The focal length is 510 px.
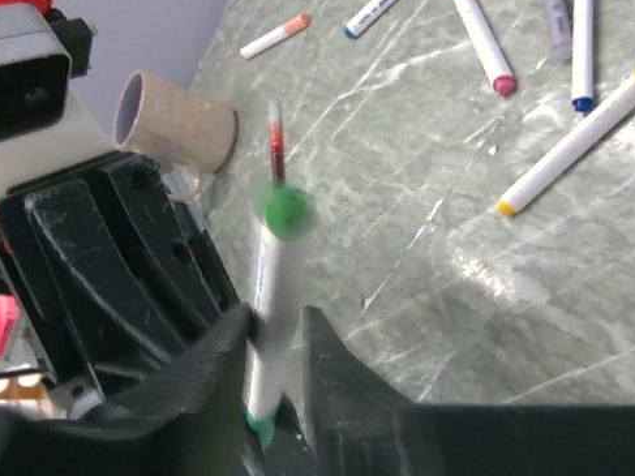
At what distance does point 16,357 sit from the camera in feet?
4.556

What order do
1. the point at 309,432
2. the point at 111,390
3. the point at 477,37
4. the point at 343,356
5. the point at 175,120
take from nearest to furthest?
the point at 343,356 < the point at 111,390 < the point at 477,37 < the point at 309,432 < the point at 175,120

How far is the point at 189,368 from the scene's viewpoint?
96 mm

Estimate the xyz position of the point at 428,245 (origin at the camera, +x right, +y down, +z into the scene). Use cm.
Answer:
(7.4, 0.5, 34.6)

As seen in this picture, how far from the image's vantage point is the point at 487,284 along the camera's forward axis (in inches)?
12.08

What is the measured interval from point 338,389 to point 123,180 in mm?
140

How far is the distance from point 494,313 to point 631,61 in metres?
0.149

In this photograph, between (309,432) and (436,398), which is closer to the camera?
(436,398)

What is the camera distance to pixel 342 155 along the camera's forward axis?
0.437 metres

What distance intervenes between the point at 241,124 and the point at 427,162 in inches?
11.44

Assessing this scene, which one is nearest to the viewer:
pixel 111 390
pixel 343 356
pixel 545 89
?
pixel 343 356

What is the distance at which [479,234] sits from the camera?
1.044 ft

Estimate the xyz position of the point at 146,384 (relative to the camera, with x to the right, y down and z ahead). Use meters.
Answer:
(-0.030, 0.026, 0.089)

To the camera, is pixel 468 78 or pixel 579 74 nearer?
pixel 579 74

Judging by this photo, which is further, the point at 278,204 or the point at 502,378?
the point at 502,378

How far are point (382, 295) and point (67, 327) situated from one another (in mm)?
223

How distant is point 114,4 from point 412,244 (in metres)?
0.549

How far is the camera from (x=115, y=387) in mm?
205

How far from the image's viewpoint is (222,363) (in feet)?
0.331

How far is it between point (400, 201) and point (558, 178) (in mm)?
113

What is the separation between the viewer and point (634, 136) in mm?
262

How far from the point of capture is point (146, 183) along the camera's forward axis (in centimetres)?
20.0

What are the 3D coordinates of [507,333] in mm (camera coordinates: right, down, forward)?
(107, 53, 290)
